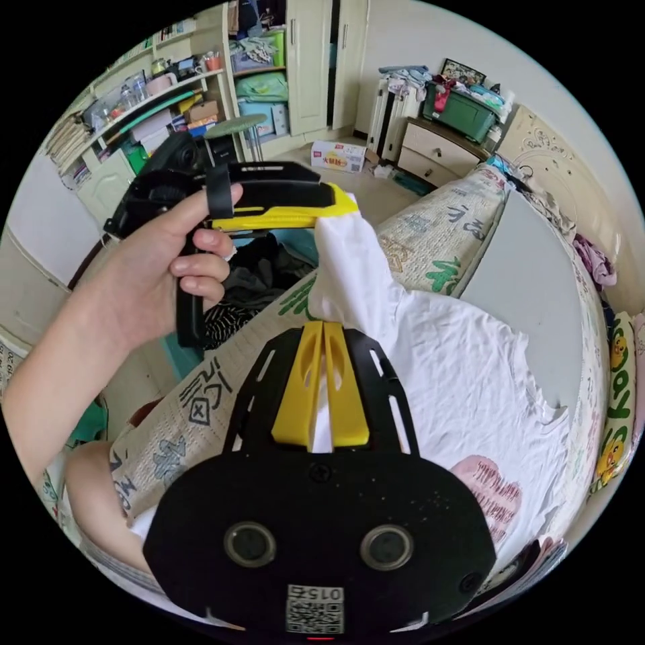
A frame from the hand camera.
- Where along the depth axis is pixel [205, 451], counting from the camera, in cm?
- The depth is 16 centimeters.
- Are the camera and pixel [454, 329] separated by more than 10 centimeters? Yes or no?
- yes
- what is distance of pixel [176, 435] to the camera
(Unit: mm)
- Approximately 168 millimeters.
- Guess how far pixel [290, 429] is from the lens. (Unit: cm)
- The depth is 6 centimeters.
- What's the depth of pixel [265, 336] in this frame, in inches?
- Its depth is about 9 inches.
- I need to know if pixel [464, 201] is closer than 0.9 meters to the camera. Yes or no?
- yes
